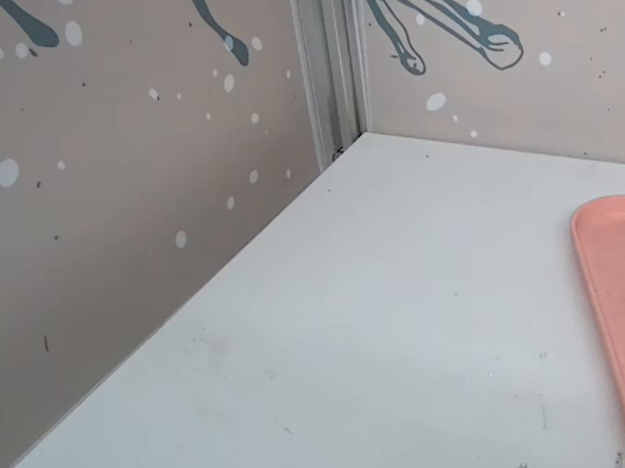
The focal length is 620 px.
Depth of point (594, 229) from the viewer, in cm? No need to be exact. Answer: 36 cm
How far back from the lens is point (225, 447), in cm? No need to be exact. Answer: 29 cm
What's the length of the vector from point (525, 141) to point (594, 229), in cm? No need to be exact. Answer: 16 cm
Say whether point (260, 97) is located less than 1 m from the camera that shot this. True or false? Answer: true
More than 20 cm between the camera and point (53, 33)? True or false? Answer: true
